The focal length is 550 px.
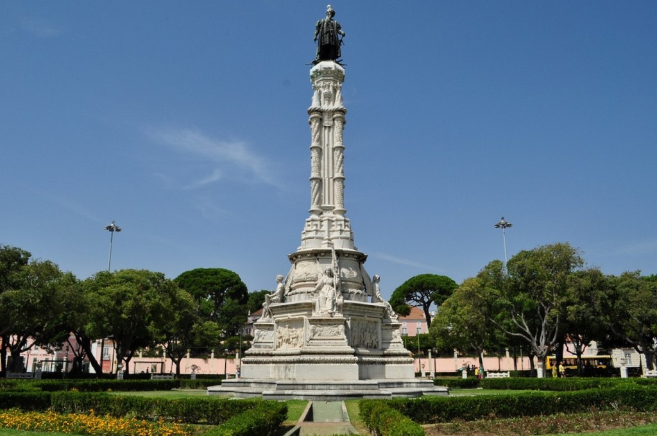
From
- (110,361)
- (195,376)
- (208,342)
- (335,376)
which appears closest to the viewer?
(335,376)

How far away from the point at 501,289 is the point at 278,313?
85.2 feet

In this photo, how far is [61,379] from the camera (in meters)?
31.8

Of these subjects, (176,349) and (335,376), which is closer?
(335,376)

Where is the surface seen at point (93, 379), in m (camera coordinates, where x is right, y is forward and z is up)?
(-14.30, 33.41, -9.85)

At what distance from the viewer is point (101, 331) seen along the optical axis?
43.4 meters

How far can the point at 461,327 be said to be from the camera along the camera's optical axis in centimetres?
5112

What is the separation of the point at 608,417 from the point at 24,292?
3206 cm

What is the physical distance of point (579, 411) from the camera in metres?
17.6

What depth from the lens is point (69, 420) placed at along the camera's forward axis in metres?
14.6

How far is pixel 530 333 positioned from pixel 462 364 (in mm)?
20590

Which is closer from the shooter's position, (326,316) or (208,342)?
(326,316)

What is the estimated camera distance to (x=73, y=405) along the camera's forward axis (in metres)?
18.2

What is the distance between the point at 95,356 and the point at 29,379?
147 feet

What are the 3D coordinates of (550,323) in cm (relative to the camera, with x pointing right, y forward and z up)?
(1835, 4534, -871)

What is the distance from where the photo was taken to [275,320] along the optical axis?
26891 millimetres

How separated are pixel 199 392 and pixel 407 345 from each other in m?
46.7

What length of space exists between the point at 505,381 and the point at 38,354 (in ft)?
200

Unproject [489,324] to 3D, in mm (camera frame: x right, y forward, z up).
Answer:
(14864, 50812, -9821)

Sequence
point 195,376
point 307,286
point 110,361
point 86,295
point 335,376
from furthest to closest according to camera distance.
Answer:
1. point 110,361
2. point 195,376
3. point 86,295
4. point 307,286
5. point 335,376

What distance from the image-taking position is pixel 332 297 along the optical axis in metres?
25.1

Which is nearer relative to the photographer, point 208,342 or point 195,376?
point 195,376

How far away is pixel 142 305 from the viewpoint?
4306 centimetres
